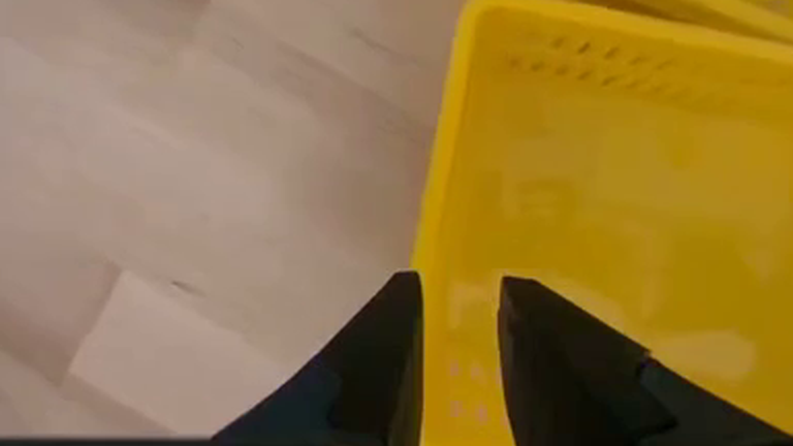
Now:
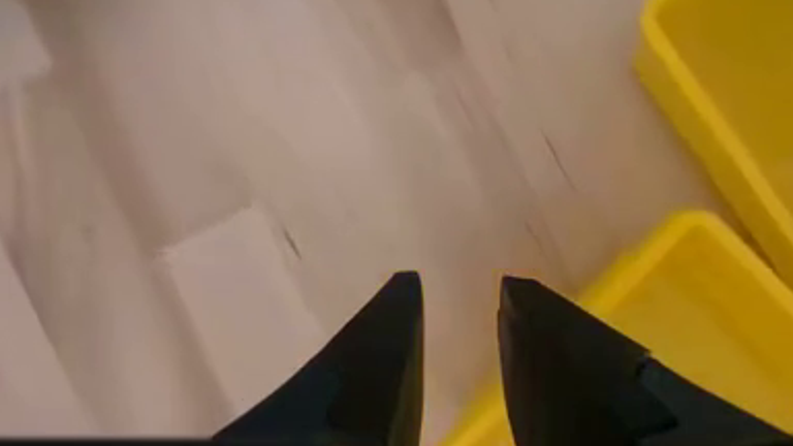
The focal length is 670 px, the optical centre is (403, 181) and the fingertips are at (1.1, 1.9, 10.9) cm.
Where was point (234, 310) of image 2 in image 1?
[173, 379]
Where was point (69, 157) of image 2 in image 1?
out of view
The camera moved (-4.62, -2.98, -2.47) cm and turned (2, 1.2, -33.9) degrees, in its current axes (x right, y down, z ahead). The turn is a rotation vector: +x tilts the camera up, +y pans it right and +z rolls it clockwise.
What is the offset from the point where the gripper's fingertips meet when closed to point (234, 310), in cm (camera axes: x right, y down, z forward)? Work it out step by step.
Match in image 1: (173, 379)
Lens distortion: small
Without the rotation = (173, 379) rotated by (-2, -1.2, 33.9) degrees = (77, 236)
Disparity in x = 77 - 234 = -157 px
Pixels from centre = 77 - 403 = -326 px
Depth = (focal length * move right - pixels from centre * move ahead) / disparity = (670 * (-4.62) - (-326) * (-2.47)) / (-157) = (-3095.4 - 805.22) / (-157) = -3900.62 / (-157) = 24.8 cm
Right of the camera = (x - centre x) * depth / focal length = (234 - 403) * 24.8 / 670 = -6.3 cm
Down from the camera = (y - centre y) * depth / focal length = (310 - 181) * 24.8 / 670 = 4.8 cm
From the fingertips = (right, down, depth) - fingertips = (-6.3, 4.8, 24.8) - (1.1, 1.9, 10.9) = (-7.4, 2.9, 13.9) cm
Would closing now pinch that exact spot? no
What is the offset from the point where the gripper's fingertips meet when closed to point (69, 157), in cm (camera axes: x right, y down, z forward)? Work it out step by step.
Match in image 1: out of view, so can't triangulate
Depth by eye ~ 24.2 cm
Right of the camera = (x - centre x) * depth / focal length = (69 - 403) * 24.2 / 670 = -12.1 cm
Down from the camera = (y - centre y) * depth / focal length = (157 - 181) * 24.2 / 670 = -0.9 cm
From the fingertips = (right, down, depth) - fingertips = (-12.1, -0.9, 24.2) - (1.1, 1.9, 10.9) = (-13.2, -2.8, 13.3) cm
Would closing now pinch that exact spot? no
